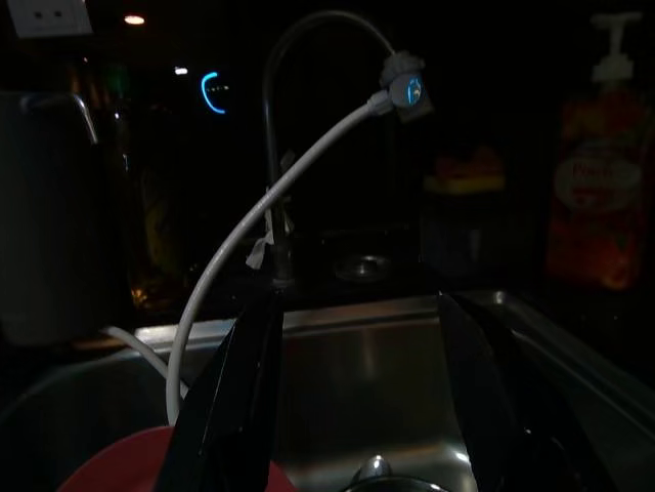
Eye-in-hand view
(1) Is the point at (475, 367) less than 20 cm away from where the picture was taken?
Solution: yes
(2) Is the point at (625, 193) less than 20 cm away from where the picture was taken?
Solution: no
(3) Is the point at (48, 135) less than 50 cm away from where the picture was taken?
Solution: yes
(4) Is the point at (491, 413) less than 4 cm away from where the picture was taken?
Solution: no
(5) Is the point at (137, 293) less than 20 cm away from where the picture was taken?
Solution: no
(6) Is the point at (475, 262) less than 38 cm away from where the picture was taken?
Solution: no
